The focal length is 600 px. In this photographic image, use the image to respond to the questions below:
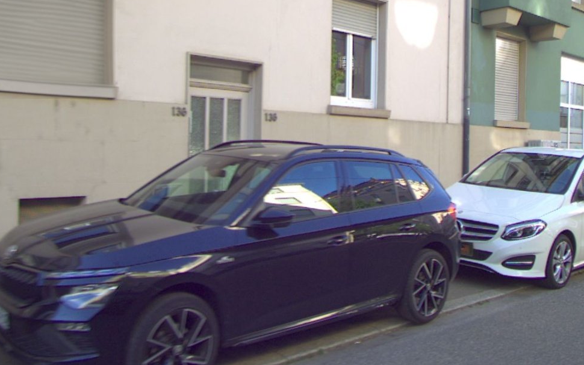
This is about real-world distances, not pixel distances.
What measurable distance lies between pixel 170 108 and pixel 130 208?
12.4 ft

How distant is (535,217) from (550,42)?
10.1 meters

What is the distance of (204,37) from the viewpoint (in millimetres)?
8274

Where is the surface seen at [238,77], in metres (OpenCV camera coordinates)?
(-0.87, -1.63, 9.51)

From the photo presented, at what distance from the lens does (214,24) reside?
8.37 metres

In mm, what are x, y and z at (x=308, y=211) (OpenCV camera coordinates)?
(140, 232, 5127)

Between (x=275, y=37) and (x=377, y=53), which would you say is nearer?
(x=275, y=37)

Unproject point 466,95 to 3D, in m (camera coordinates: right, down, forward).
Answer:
(3.72, -1.80, 12.81)

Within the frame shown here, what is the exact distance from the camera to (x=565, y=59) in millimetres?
16330

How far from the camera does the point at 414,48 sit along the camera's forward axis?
11547mm

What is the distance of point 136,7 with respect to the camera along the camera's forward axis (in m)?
7.58

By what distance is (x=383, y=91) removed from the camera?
11087mm

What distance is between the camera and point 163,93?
791 cm

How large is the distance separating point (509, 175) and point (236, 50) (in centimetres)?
449

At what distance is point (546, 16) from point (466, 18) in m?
2.52

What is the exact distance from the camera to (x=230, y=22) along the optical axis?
338 inches

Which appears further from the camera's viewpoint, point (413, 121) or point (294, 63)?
point (413, 121)

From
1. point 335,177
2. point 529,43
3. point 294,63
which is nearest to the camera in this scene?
point 335,177

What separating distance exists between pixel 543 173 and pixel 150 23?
20.0 ft

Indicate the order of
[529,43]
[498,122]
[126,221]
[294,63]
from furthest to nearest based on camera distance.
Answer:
[529,43] → [498,122] → [294,63] → [126,221]

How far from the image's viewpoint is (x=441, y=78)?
12.2 metres

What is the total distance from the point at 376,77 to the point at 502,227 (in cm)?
499

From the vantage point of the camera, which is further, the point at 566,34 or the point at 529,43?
the point at 566,34
